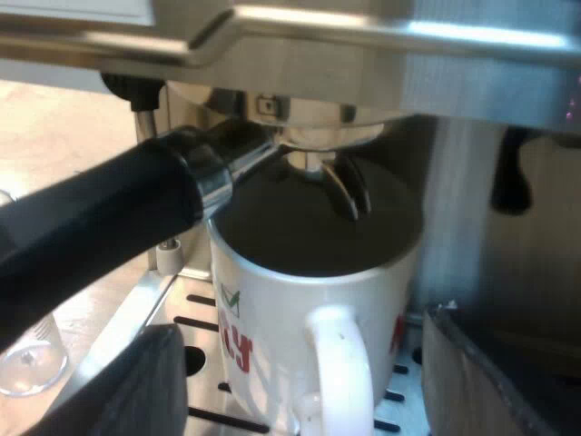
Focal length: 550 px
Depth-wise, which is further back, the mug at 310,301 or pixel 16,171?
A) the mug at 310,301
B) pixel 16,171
B) pixel 16,171

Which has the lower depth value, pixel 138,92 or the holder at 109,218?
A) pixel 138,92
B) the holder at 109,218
B) the holder at 109,218

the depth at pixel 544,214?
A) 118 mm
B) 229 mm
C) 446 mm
B) 229 mm

